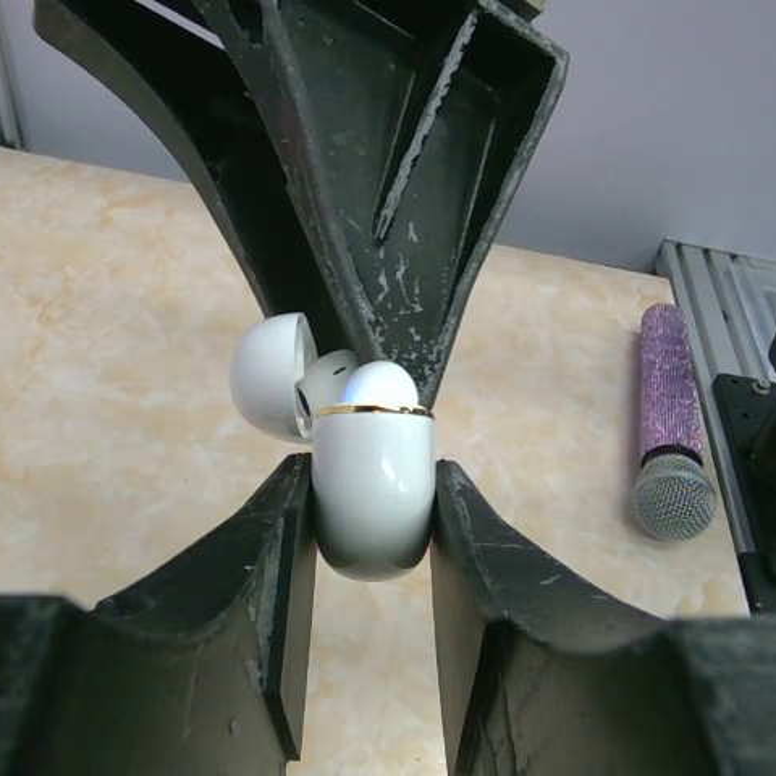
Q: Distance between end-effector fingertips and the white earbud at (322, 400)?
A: 28 mm.
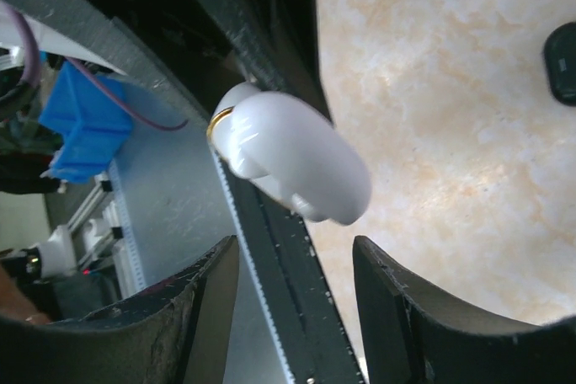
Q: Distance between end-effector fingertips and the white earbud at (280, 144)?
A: 63 mm.
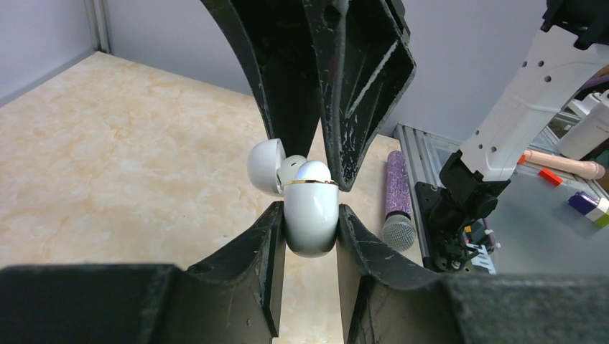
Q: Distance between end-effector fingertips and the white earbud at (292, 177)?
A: 28 mm.
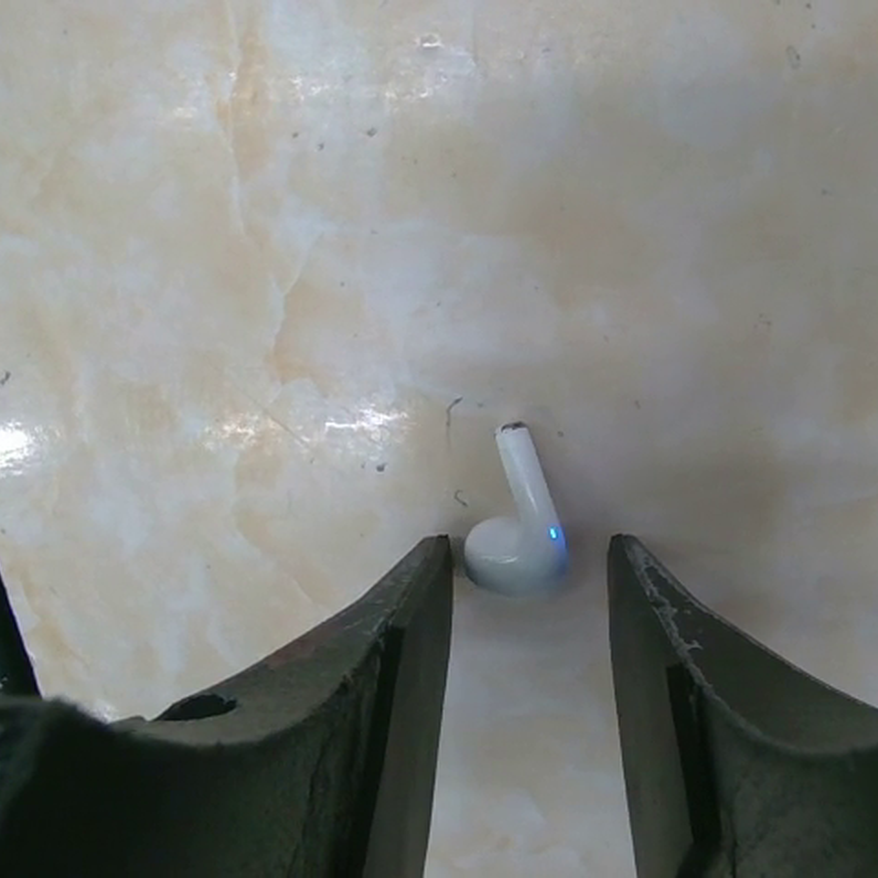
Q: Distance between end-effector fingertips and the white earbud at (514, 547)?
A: 4 mm.
